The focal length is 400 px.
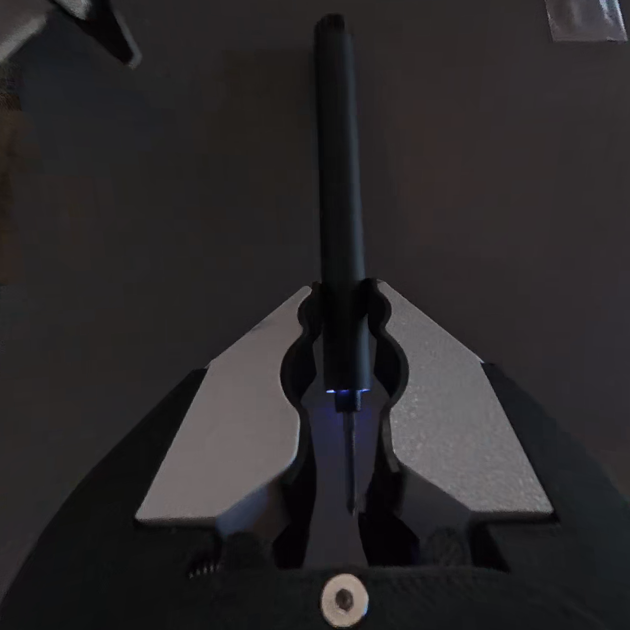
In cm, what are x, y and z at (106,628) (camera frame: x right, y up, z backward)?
(-2.5, -3.7, -5.0)

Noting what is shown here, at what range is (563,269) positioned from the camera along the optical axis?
17.0cm

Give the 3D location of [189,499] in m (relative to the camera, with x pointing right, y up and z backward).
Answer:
(-0.020, -0.030, -0.068)

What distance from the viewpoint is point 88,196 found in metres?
0.16

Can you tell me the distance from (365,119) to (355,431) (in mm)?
133

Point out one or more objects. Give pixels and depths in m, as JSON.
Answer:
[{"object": "dark grey table", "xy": [546, 205], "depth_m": 0.175}, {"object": "black pen-shaped electric screwdriver", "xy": [338, 154], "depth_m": 0.153}]

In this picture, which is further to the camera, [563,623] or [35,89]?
[35,89]

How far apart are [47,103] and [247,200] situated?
0.09 m

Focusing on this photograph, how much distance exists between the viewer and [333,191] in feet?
0.49

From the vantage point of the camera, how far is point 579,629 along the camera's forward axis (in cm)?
4.4

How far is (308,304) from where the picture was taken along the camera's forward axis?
0.12 metres

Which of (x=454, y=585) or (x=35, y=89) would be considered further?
(x=35, y=89)

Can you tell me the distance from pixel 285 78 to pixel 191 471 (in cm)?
16.7

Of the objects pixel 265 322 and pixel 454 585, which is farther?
pixel 265 322

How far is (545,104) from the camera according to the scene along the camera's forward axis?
0.18 m

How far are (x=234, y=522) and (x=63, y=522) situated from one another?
1.04 inches

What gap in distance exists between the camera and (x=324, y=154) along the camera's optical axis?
155mm

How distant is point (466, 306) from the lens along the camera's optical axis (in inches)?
6.47
